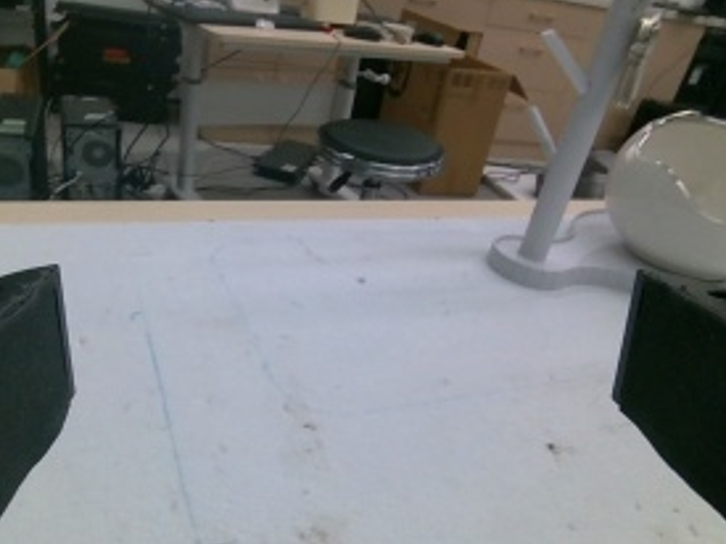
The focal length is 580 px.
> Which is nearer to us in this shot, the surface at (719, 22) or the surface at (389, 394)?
The surface at (389, 394).
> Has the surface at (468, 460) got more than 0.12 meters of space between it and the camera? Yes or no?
Yes.
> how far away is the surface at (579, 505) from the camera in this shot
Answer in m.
~0.26 meters.
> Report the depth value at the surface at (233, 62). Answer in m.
~1.98 meters.
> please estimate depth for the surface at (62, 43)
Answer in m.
~2.36 meters.
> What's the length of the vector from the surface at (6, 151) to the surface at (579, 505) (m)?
~1.44 meters.
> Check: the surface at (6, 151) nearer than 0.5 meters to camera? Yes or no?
No.
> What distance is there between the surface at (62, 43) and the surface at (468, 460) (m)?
~2.73 meters.
